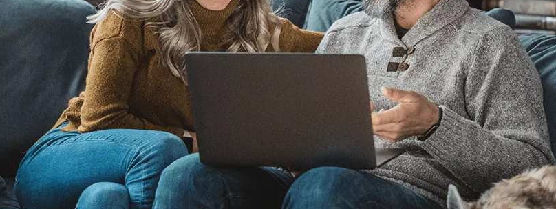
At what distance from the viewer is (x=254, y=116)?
1983 mm

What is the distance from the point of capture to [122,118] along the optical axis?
2565mm

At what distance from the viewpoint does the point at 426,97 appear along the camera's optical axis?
2.21 meters

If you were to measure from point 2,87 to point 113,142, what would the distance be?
1.76 feet

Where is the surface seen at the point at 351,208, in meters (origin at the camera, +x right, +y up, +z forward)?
(0.13, -0.19, 1.95)

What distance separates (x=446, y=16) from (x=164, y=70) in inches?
27.1

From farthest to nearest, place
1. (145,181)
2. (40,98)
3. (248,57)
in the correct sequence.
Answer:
1. (40,98)
2. (145,181)
3. (248,57)

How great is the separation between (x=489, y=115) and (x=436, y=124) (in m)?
0.17

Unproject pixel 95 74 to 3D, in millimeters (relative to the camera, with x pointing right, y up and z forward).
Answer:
(-430, 71, 2547)

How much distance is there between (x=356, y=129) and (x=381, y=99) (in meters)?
0.40

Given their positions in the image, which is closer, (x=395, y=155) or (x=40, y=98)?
(x=395, y=155)

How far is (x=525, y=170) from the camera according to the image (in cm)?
212

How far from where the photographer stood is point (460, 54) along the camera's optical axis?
2264 mm

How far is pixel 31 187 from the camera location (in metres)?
2.52

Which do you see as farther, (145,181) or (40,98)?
(40,98)

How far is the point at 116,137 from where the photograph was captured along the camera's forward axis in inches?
95.3

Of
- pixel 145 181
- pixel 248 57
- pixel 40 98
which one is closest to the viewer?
pixel 248 57

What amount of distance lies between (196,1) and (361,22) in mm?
425

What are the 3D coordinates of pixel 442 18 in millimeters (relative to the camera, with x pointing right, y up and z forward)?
(353, 183, 2338)

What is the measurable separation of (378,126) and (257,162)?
24 centimetres

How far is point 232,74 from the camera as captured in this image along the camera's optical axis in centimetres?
197

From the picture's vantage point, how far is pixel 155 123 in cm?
265

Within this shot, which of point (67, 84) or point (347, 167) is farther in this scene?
point (67, 84)
